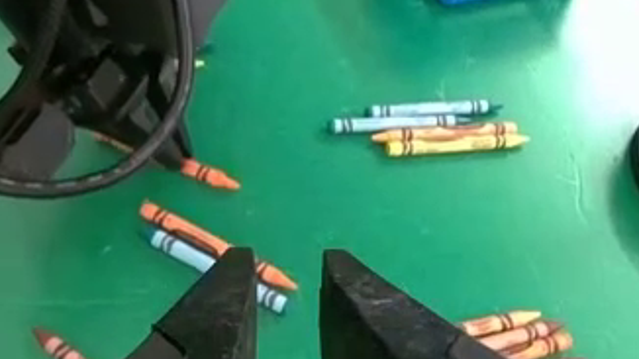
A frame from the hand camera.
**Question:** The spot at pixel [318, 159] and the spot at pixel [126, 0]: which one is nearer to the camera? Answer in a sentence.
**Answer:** Depth-wise, of the spot at pixel [318, 159] and the spot at pixel [126, 0], the nearer is the spot at pixel [126, 0].

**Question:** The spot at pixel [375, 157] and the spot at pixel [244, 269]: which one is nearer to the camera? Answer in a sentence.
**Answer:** Depth-wise, of the spot at pixel [375, 157] and the spot at pixel [244, 269], the nearer is the spot at pixel [244, 269].

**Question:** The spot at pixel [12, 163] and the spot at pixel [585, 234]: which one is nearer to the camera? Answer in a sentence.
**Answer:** Depth-wise, of the spot at pixel [12, 163] and the spot at pixel [585, 234], the nearer is the spot at pixel [12, 163].

